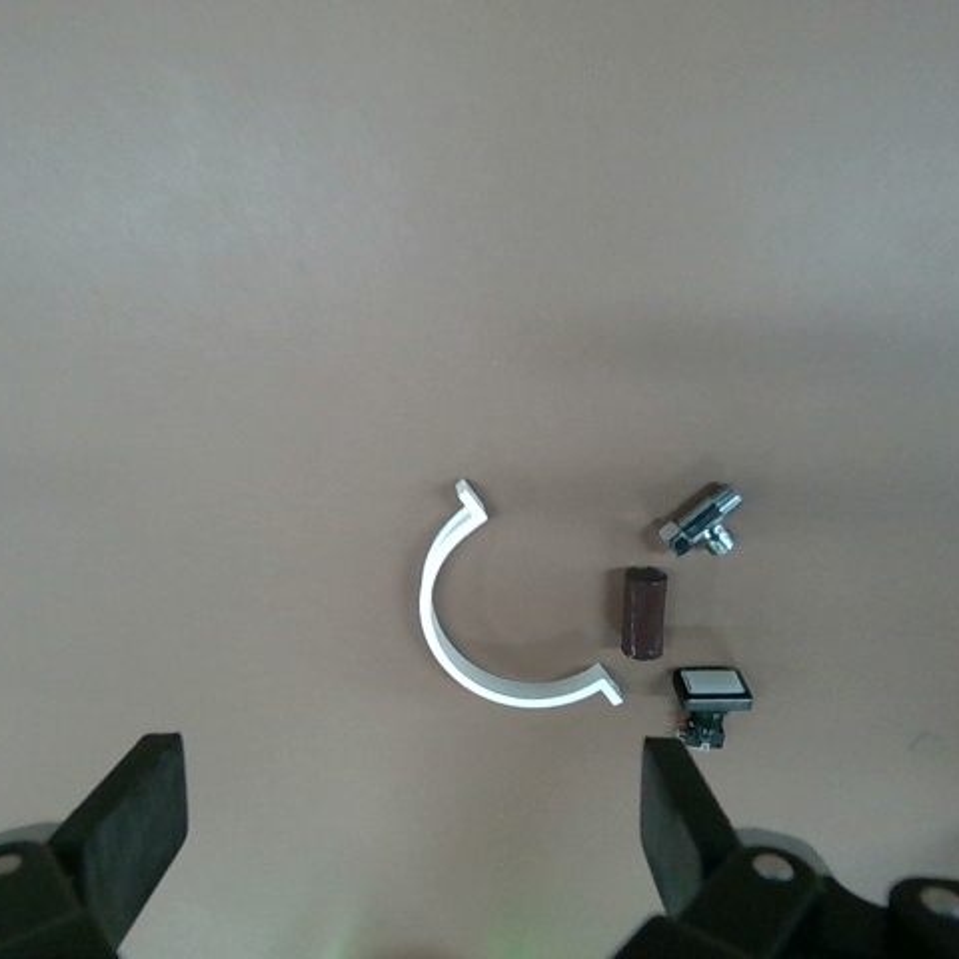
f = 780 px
Would you disagree or agree with calling it a mistake to say the dark stubby cylinder at (644, 580) is right of the gripper from the camera's view?
Answer: disagree
Quick one, camera's view: which side of the dark stubby cylinder at (644, 580) is farther from the gripper, left or right?
Answer: right
If the gripper moved left, as seen from its wrist camera, would that carry it toward the white curved clamp at (596, 680)?
Answer: no
If this image were rotated 180 degrees, which side of the gripper would the white curved clamp at (596, 680) be on, right or left?
Answer: left
